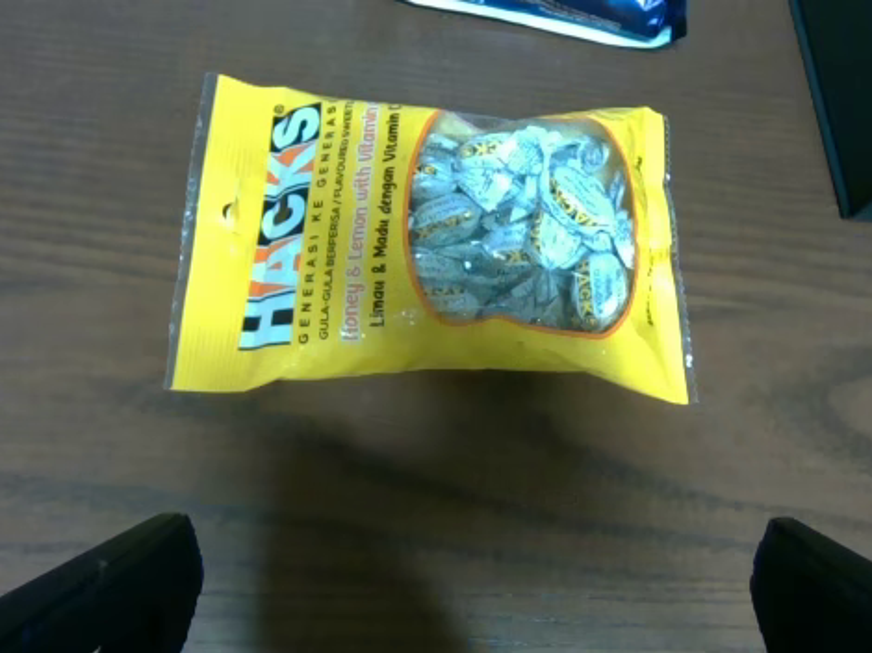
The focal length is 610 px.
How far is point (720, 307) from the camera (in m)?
0.226
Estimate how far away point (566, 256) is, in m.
0.194
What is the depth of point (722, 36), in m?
0.276
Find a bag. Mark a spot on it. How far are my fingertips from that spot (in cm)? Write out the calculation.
Where the fingertips would meet: pixel (466, 548), depth ≈ 9.5 cm
Bag: pixel (416, 238), depth ≈ 18.6 cm
Ahead = object depth - fingertip depth = 18.6 - 9.5 = 9.1 cm
Right of the fingertips ≈ -1.6 cm
Down from the fingertips ≈ -6.3 cm
Total distance = √(ahead² + right² + down²) = √(9.1² + (-1.6)² + (-6.3)²) = 11.2 cm
